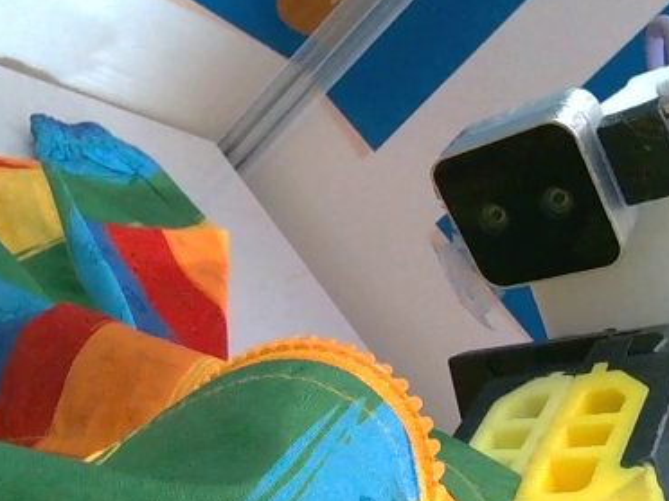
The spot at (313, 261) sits 81.9 centimetres from the camera.
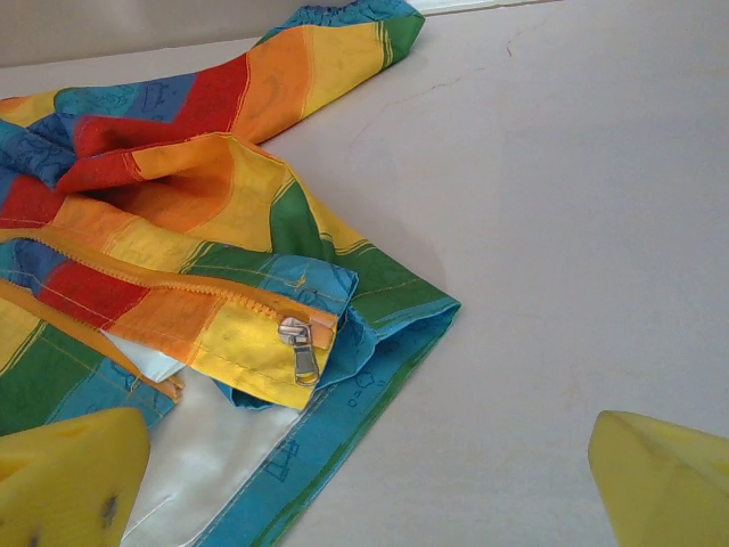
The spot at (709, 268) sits 18.6 centimetres from the camera.
